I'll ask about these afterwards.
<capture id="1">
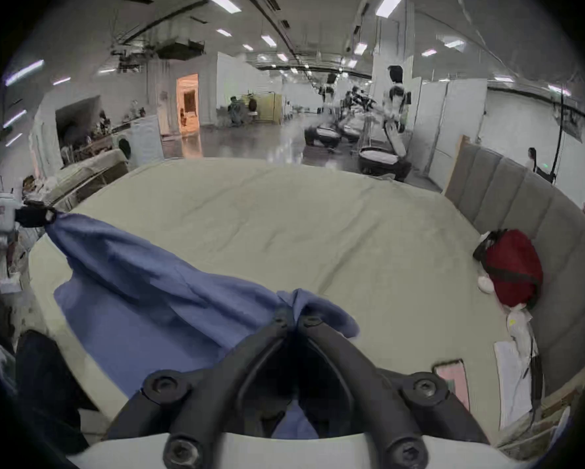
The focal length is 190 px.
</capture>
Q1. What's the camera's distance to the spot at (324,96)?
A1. 2.886 m

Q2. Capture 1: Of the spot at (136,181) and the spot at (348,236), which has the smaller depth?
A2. the spot at (348,236)

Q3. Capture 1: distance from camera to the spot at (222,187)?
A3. 0.695 m

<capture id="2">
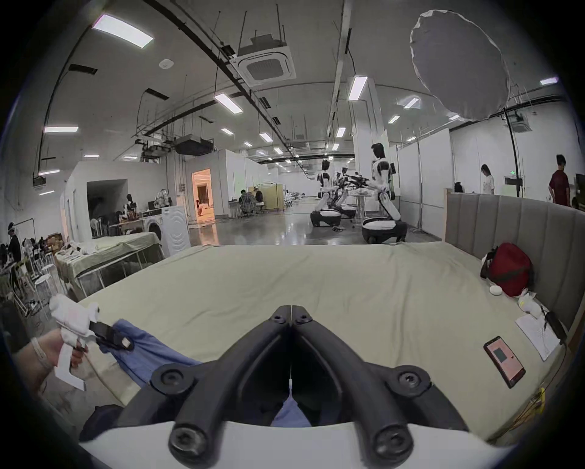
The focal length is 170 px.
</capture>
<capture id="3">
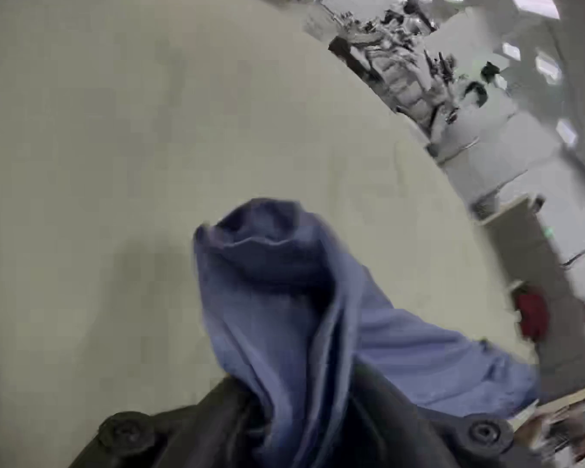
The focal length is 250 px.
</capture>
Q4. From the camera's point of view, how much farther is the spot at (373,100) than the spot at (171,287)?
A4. 0.642 m

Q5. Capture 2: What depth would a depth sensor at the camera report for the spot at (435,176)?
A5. 2.168 m

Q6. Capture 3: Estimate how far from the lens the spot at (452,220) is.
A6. 0.637 m

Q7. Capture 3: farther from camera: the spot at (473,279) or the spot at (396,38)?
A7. the spot at (396,38)

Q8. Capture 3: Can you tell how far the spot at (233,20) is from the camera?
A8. 0.383 m

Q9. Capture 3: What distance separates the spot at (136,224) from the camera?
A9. 0.133 m

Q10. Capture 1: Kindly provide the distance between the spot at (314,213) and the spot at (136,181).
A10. 0.974 m

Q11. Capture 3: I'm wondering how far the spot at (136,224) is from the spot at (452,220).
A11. 0.766 m

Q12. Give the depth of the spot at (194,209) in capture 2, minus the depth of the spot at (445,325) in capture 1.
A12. 7.060 m

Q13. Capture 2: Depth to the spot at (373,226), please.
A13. 2.425 m

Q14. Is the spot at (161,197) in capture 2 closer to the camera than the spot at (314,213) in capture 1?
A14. no

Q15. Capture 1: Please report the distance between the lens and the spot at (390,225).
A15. 0.542 m

